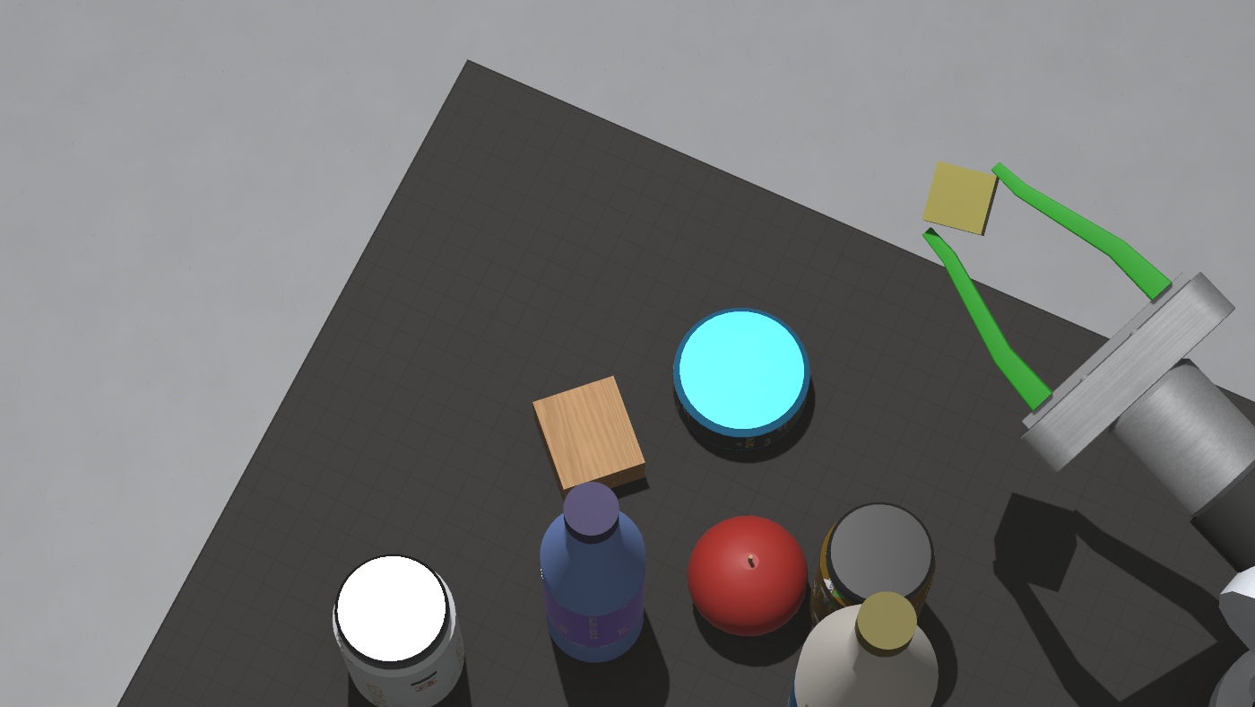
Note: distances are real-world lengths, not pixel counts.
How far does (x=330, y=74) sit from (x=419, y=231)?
1020 mm

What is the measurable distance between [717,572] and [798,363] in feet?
0.501

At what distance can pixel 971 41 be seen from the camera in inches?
111.01

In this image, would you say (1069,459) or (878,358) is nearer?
(1069,459)

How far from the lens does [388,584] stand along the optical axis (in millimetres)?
1617

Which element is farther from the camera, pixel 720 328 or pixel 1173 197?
pixel 1173 197

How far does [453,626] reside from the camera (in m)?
1.628

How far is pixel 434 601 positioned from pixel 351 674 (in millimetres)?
95

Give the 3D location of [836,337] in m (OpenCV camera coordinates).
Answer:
(0.133, -0.010, 1.796)

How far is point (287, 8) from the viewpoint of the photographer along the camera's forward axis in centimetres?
283.0

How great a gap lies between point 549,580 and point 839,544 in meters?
0.168

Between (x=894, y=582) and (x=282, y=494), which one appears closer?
(x=894, y=582)

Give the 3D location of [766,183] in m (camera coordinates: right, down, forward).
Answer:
(0.136, -0.166, 2.768)

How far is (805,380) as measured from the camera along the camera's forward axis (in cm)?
175.0

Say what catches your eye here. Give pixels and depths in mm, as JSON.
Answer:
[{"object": "can", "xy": [740, 379], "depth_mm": 1749}, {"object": "block", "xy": [589, 436], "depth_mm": 1741}]

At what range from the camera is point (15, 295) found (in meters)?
2.728

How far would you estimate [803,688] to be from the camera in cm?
152.8

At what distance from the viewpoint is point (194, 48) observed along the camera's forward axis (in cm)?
281.5
